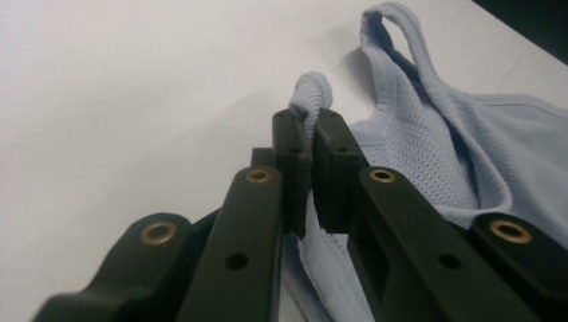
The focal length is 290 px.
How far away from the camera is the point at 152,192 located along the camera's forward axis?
128 millimetres

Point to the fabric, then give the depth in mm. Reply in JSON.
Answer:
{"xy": [429, 134], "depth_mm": 179}

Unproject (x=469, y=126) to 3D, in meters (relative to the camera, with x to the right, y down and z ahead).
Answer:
(0.131, -0.024, 0.204)

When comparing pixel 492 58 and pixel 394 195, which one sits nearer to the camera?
pixel 394 195

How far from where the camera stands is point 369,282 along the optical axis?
0.075 m

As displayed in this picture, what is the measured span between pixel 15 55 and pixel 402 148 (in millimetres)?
215

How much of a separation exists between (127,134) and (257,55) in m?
0.101

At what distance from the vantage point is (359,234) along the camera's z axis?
84 mm

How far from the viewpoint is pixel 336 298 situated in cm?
11.7

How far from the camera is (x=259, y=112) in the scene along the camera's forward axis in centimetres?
17.1

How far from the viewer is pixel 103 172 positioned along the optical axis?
0.414 ft

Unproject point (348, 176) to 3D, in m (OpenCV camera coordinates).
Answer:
(0.020, 0.005, 0.087)

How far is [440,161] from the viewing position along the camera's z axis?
0.174 meters

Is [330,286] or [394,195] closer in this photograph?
[394,195]

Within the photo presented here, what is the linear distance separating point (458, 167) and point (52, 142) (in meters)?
0.217

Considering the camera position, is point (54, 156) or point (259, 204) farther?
point (54, 156)

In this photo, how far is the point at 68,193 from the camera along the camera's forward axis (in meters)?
0.117

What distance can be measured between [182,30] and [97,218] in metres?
0.130
